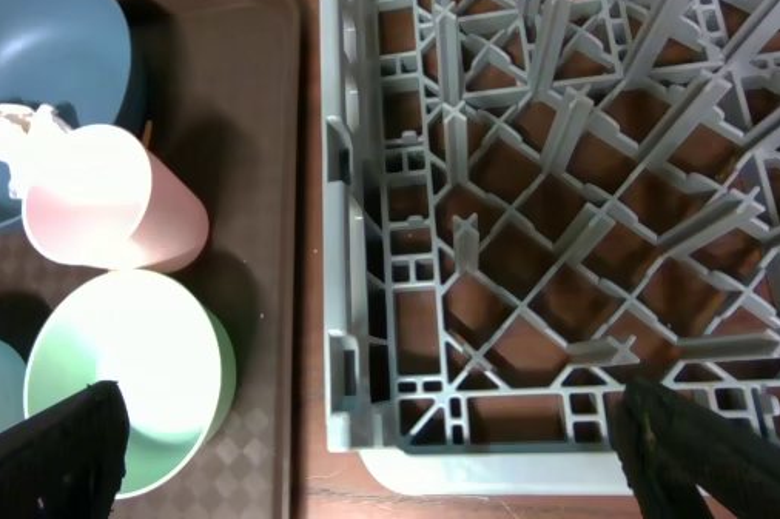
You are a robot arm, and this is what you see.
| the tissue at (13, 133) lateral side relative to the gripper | Left. |
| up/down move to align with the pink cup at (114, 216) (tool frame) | Down 3.8 cm. |
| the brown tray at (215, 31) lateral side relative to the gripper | Left. |
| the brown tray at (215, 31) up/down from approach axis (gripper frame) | Up 5.8 cm. |
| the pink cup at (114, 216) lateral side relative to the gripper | Left. |
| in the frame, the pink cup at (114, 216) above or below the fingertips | Above. |
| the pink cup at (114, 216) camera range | 29.4 cm. |
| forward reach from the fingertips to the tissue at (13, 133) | 28.3 cm. |
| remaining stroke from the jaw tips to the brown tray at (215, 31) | 33.3 cm. |
